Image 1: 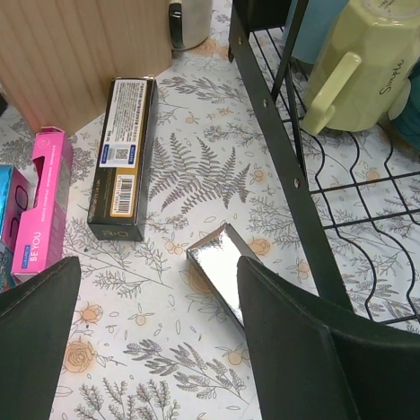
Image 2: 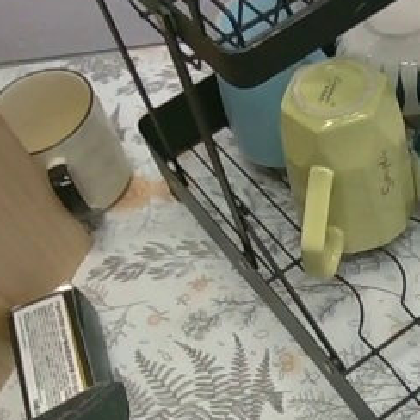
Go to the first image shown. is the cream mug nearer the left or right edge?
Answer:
right
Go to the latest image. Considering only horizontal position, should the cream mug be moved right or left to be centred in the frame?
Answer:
right
